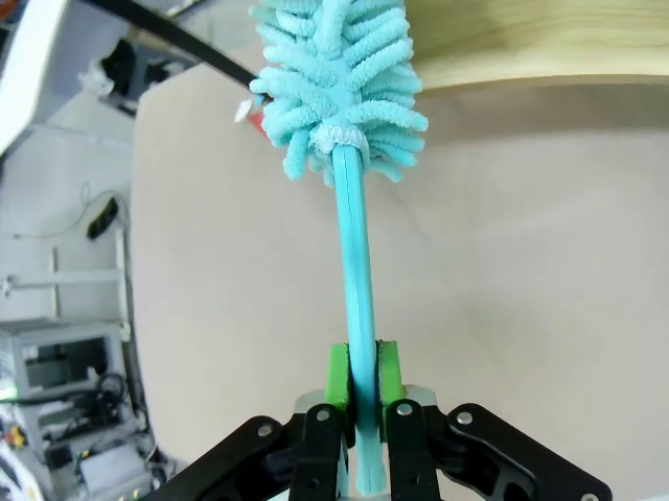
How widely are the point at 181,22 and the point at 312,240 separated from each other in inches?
82.37

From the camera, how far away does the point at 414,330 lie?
372 mm

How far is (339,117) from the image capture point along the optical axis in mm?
124

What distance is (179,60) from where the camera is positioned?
5.056 ft

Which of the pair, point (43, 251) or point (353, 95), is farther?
point (43, 251)

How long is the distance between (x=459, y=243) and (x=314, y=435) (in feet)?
0.963

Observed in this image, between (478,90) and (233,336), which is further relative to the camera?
(233,336)

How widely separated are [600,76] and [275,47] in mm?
182

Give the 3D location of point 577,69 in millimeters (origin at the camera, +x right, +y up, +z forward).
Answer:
(136, 108, 168)

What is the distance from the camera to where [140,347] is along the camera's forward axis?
1.755ft

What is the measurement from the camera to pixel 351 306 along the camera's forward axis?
0.129 m

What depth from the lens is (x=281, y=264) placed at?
0.430 meters

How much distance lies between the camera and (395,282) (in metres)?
0.379

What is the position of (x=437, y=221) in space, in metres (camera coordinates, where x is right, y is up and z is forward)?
(0.095, 0.035, 0.363)

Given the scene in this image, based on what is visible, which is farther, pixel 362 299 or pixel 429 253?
pixel 429 253

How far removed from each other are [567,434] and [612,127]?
12.22 inches

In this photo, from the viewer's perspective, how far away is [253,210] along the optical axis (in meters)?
0.445
